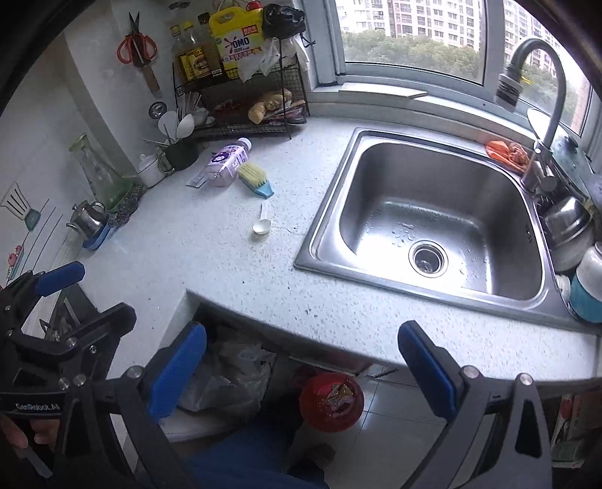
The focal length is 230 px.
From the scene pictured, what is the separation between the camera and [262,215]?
1.216ft

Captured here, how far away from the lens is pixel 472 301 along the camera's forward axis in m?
0.236

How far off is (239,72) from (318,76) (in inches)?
9.85

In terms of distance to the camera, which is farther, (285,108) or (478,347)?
(285,108)

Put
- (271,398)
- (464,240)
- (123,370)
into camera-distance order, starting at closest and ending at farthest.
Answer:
1. (123,370)
2. (464,240)
3. (271,398)

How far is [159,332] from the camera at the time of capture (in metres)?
0.292

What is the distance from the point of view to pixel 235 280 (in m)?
0.320

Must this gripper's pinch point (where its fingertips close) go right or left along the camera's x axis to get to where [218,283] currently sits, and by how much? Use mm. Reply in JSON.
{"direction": "left", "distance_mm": 127}

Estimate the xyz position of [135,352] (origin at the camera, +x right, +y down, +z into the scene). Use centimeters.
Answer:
(-27.5, 15.7, 27.6)

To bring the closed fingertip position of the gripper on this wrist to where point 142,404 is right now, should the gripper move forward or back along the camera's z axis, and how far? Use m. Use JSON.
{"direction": "back", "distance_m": 0.080}

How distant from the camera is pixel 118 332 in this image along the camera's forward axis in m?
0.088

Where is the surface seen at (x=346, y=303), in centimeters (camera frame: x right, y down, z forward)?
(5.2, 5.8, 27.5)

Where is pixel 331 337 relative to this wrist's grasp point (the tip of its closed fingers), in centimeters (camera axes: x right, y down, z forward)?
(3.1, 5.8, 12.6)

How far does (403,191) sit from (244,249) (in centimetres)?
44.3

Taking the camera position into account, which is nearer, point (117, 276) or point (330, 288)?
point (330, 288)

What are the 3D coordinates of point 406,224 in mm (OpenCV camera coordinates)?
(266, -82, 553)

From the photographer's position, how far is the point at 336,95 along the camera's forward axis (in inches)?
19.91

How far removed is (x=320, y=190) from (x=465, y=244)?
41.0 centimetres

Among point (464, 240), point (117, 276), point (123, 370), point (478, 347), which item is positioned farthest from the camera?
point (464, 240)

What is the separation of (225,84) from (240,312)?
63.0cm

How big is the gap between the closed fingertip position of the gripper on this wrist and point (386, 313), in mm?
165

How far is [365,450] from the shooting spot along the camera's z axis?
0.681 meters

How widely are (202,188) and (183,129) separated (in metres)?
0.160

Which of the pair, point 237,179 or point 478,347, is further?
point 237,179

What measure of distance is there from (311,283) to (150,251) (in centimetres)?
33.6

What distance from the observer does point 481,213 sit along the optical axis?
18.46 inches

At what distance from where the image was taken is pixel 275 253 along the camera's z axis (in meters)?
0.333
